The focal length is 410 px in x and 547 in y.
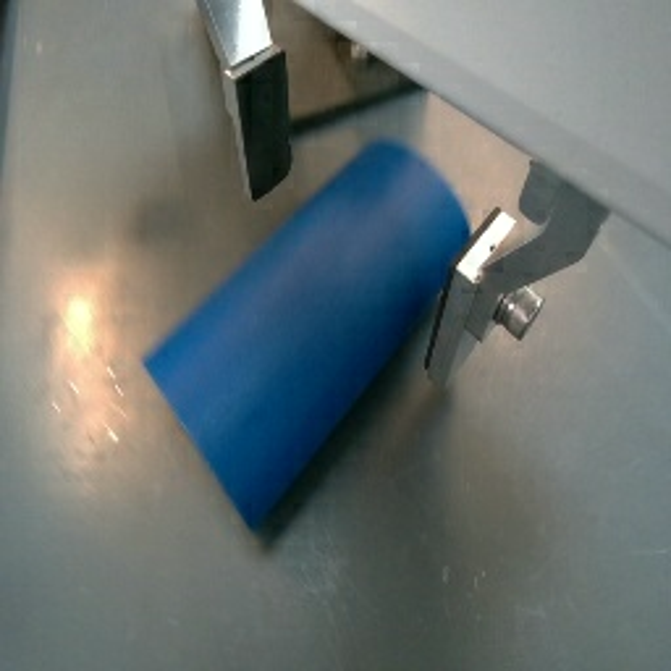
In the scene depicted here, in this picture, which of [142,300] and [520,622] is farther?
[142,300]

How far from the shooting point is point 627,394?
0.136m

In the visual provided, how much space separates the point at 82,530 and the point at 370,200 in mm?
119

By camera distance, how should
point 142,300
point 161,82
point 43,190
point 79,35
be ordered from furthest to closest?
point 79,35 → point 161,82 → point 43,190 → point 142,300

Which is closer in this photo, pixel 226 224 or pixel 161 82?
pixel 226 224

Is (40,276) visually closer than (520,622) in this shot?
No

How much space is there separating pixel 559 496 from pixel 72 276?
193 mm

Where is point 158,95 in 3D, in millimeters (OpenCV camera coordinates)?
(-94, -100, 226)

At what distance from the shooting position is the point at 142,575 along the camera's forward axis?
12.0 centimetres

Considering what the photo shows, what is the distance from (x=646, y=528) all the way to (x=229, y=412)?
0.121 metres

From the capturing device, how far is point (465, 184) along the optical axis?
0.183 m

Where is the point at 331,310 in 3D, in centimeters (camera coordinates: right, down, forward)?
(0.1, -0.5, 11.6)

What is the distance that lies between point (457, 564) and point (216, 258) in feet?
0.409

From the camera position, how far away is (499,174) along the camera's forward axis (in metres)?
0.184

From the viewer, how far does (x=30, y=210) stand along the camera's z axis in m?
0.191

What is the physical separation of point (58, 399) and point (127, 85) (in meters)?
0.152

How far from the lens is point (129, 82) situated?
0.233 metres

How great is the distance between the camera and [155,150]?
0.205m

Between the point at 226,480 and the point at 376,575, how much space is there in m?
0.048

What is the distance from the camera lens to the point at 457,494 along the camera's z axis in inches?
4.92

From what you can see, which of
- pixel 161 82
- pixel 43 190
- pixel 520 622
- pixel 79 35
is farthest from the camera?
pixel 79 35

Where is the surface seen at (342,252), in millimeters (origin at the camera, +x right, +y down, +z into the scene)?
(4, -18, 123)

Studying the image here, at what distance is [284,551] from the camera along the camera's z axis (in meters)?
0.120
